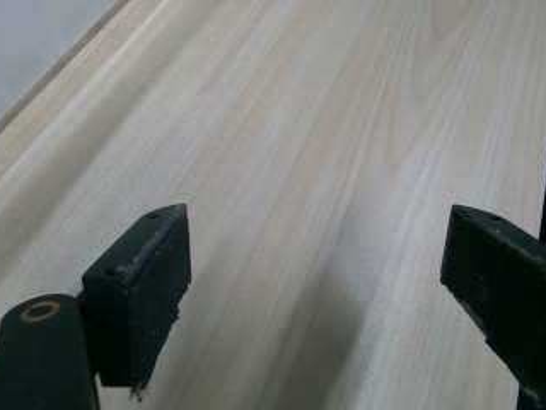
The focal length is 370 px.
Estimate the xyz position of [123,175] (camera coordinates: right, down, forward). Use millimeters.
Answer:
(-51, -10, 129)

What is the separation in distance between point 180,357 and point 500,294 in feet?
0.29

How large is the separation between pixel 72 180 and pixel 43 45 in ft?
0.14

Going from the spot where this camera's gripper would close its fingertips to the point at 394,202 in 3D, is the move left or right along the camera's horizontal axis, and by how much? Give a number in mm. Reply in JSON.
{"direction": "right", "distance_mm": 35}

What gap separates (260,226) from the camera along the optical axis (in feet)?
0.43

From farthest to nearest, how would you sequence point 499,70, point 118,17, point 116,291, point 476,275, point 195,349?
point 499,70
point 118,17
point 195,349
point 476,275
point 116,291

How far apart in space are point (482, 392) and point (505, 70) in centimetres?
15.2

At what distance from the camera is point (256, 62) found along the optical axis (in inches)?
6.14

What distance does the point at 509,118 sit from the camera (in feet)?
0.56

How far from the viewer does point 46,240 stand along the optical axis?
11.8 centimetres

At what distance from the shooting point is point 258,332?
118mm

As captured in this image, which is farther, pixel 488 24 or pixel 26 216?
pixel 488 24

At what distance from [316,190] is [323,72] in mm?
56

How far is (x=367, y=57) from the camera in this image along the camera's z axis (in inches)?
6.62

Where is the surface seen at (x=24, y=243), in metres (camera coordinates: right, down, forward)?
(-0.077, 0.012, 0.116)

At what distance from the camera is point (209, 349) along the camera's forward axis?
11.4 cm

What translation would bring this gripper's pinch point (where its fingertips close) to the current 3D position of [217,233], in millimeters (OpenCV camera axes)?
(-32, 2, 15)

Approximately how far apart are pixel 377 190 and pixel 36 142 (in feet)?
0.41

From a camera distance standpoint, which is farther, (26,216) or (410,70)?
(410,70)

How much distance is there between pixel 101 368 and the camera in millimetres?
67

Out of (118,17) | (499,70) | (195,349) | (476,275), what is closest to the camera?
(476,275)

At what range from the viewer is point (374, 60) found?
16.8cm

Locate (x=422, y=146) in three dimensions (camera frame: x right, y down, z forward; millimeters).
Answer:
(64, -25, 156)

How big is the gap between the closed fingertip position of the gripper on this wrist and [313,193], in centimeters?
2.8

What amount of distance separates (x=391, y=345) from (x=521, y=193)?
9.1 cm

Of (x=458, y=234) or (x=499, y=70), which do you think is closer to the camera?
(x=458, y=234)

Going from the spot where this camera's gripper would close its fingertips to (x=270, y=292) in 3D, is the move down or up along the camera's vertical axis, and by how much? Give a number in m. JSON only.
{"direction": "down", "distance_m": 0.022}
